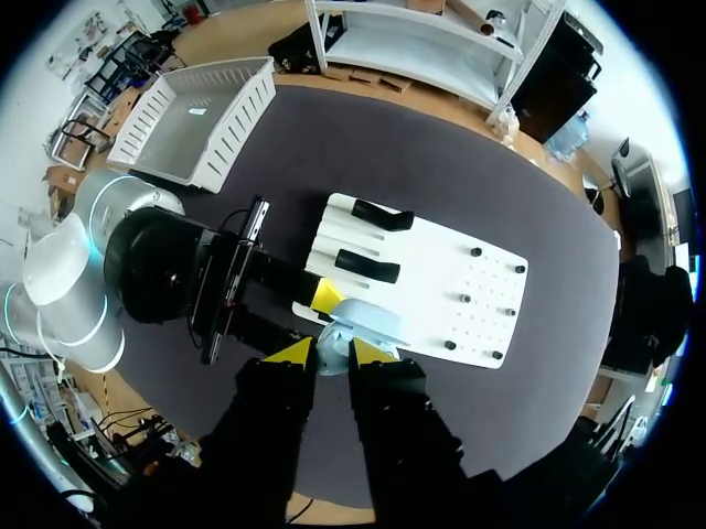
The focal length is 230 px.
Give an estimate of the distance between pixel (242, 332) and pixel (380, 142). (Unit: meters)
0.293 m
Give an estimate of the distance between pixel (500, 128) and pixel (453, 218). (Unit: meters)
1.320 m
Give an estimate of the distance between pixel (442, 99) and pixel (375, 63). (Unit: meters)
0.473 m
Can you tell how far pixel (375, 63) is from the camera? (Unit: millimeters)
1011 mm
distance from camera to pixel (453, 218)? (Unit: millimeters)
279 mm
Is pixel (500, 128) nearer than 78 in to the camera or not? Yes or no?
yes
